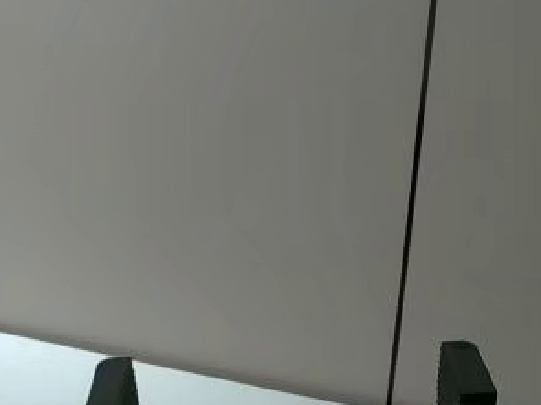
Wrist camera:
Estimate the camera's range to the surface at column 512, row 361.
About 0.543 meters
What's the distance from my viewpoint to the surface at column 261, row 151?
About 0.532 meters
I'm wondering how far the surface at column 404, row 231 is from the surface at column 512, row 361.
About 0.131 meters
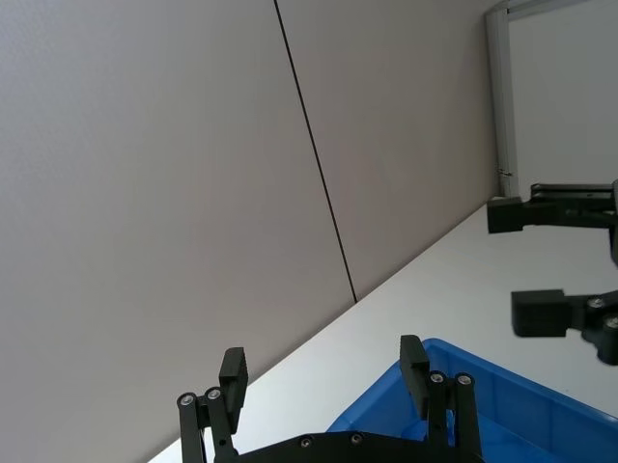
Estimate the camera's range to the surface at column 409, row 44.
About 0.578 meters
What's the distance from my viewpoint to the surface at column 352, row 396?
About 0.426 meters
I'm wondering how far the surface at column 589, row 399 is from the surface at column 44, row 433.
About 0.509 meters
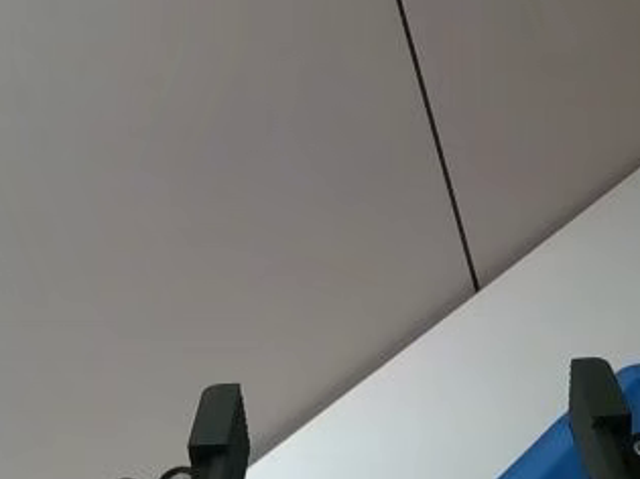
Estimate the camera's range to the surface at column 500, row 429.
About 0.471 meters
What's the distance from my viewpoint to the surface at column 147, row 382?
About 0.462 meters
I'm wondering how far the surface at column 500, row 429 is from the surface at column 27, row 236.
About 0.278 meters
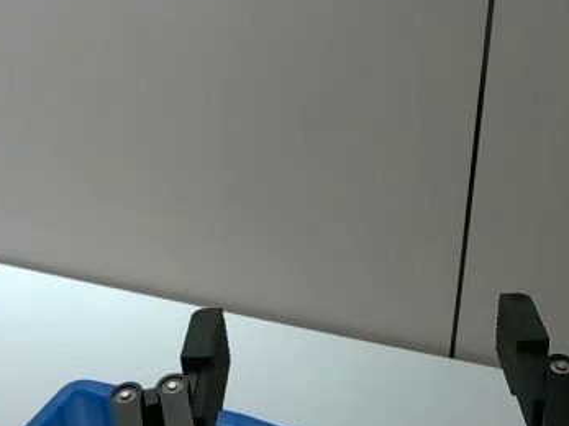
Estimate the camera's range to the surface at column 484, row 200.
About 0.510 meters
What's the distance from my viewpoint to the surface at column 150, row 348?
About 0.604 meters
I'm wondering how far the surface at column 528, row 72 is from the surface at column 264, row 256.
About 0.292 meters
